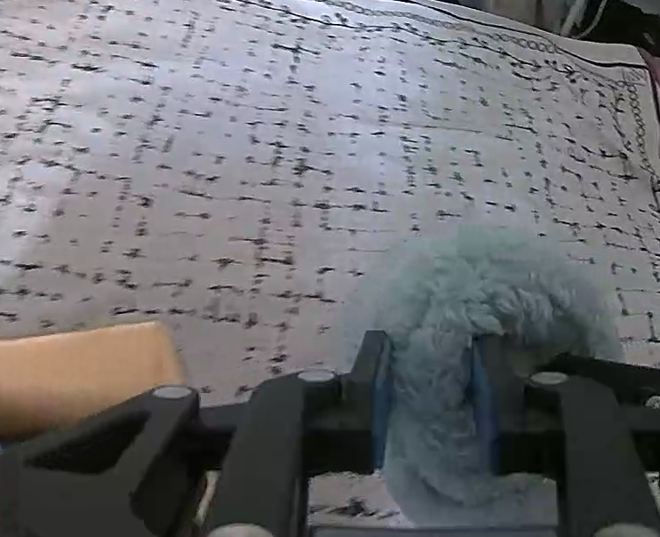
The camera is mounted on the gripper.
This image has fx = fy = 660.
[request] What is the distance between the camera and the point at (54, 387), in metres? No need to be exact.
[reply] 0.27 metres.
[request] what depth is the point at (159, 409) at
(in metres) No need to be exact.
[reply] 0.10 metres.
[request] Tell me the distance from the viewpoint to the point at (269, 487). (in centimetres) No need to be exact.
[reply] 7 centimetres.
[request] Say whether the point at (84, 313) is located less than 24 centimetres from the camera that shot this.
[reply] No.
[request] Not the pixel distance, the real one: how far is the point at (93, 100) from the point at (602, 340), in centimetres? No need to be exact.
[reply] 44 centimetres.
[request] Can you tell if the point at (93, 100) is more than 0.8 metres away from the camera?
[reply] No.
